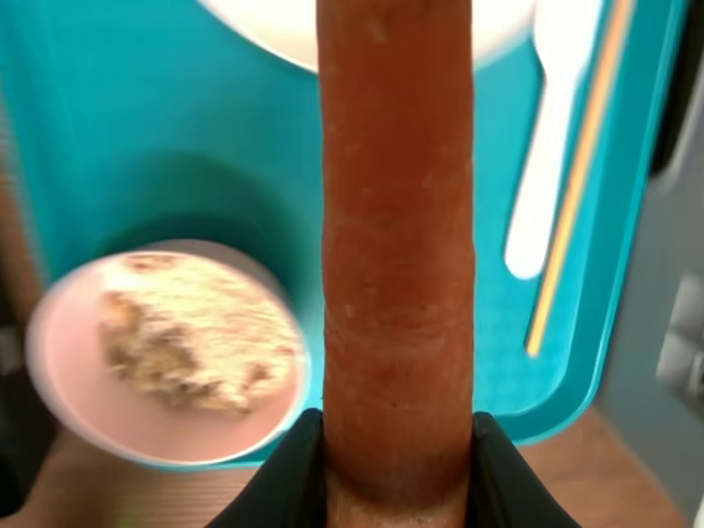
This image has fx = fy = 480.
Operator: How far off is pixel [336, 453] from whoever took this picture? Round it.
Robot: 8 centimetres
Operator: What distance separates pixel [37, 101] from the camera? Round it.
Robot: 22 centimetres
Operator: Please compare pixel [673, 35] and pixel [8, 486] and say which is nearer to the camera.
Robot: pixel [673, 35]
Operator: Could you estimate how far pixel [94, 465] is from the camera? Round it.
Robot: 32 centimetres
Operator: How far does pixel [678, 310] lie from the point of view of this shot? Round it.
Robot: 22 centimetres
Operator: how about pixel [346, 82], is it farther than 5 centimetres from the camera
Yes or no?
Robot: yes
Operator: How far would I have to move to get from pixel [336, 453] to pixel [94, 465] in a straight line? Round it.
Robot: 30 centimetres
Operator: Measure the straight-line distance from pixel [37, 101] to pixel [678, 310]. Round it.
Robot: 31 centimetres
